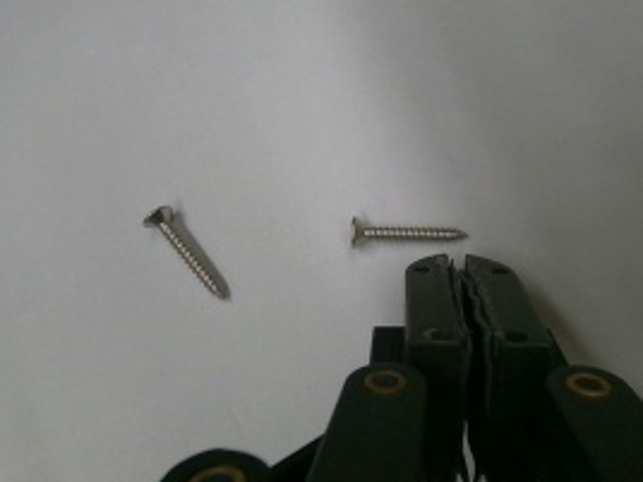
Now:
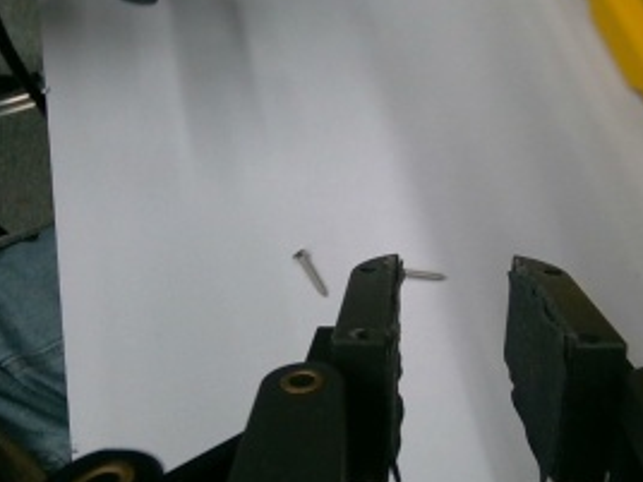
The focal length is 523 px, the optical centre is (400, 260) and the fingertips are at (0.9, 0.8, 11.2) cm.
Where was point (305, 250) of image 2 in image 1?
[168, 208]
